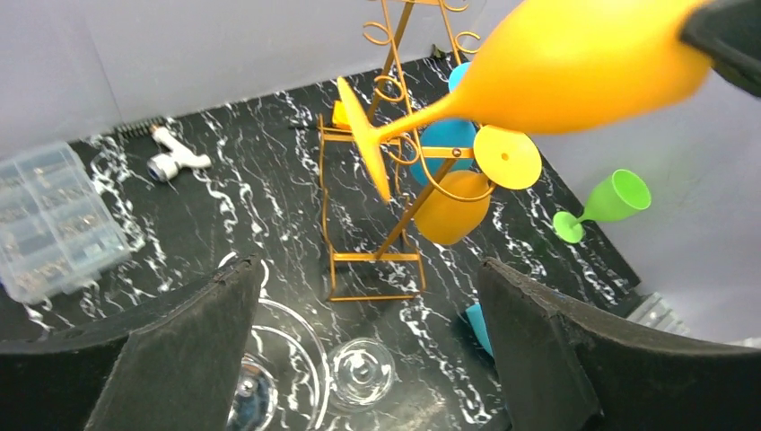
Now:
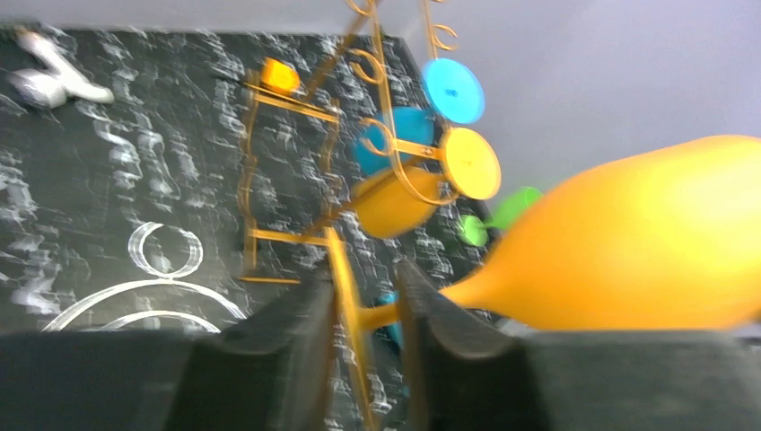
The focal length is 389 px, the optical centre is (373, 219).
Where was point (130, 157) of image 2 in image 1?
[227, 207]
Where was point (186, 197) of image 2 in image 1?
[273, 233]
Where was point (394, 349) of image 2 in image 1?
[486, 357]
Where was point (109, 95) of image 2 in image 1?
[207, 160]
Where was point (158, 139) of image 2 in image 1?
[246, 188]
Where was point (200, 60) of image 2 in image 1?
[278, 117]
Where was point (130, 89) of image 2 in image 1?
[222, 152]
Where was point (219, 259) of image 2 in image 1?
[306, 284]
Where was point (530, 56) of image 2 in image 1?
hidden
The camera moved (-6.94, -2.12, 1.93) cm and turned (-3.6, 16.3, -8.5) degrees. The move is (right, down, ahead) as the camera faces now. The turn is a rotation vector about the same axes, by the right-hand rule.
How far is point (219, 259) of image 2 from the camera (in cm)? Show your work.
Match in image 1: (306, 284)
Lens distortion: small
With the camera's turn undone = (306, 284) rotated by (3.6, -16.3, 8.5) degrees = (176, 244)
Shift in x = 176 - 219 = -43 px
Pixels from centre = 176 - 373 = -197 px
Depth = (focal length * move right - pixels from centre * move ahead) / shift = (389 * (-6.94) - (-197) * 1.93) / (-43) = (-2699.66 - (-380.21)) / (-43) = -2319.45 / (-43) = 53.9 cm
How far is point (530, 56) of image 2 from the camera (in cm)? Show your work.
Match in image 1: hidden, so can't triangulate
Estimated depth: about 78.9 cm
